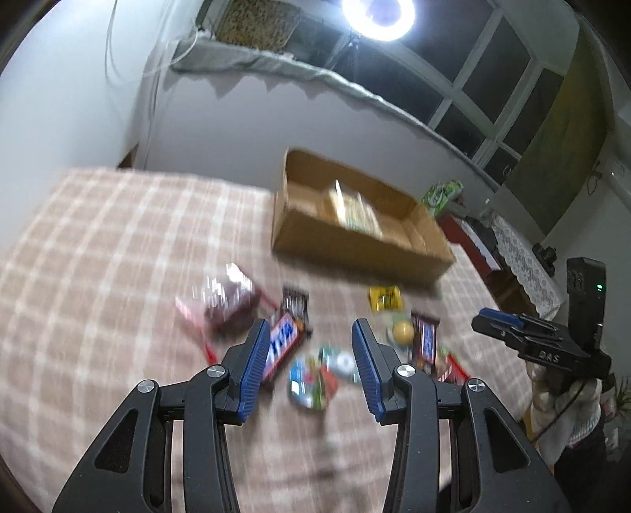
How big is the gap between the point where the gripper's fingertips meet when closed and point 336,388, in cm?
7.8

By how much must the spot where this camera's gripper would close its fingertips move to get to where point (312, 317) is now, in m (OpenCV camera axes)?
(0.001, 0.018, 0.100)

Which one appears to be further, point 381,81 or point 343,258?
point 381,81

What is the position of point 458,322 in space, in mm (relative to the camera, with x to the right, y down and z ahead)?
(229, 93, 321)

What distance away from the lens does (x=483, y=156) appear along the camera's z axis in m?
1.66

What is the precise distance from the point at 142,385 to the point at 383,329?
239mm

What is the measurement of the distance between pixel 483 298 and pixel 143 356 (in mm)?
560

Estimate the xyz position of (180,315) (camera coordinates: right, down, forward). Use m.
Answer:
(-0.105, 0.043, 0.173)

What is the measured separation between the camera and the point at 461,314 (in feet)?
1.11

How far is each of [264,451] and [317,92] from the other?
30.19 inches

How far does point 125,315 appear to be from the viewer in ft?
0.49

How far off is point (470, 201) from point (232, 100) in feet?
3.86

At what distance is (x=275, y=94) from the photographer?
55.7 centimetres

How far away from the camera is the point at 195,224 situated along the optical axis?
0.808ft

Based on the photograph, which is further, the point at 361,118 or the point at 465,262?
the point at 361,118

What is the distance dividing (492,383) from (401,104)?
1.68m

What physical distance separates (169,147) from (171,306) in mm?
644

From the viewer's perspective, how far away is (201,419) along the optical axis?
5.4 cm

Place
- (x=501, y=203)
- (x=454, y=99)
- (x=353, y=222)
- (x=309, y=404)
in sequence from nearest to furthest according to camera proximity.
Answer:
(x=309, y=404), (x=353, y=222), (x=501, y=203), (x=454, y=99)

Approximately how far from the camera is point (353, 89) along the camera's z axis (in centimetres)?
57.9

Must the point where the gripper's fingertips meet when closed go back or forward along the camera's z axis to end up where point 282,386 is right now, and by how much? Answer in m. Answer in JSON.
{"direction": "forward", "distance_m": 0.040}

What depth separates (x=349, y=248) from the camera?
0.26m

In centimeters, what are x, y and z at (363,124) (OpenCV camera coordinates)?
(16.9, -44.3, 67.9)

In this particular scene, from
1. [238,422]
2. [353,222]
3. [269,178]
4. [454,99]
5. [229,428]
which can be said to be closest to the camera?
[238,422]

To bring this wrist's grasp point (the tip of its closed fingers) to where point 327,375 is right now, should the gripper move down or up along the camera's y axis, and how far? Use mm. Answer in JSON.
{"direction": "down", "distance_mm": 53}

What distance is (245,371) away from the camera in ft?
0.26

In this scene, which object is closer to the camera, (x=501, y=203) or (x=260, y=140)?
(x=260, y=140)
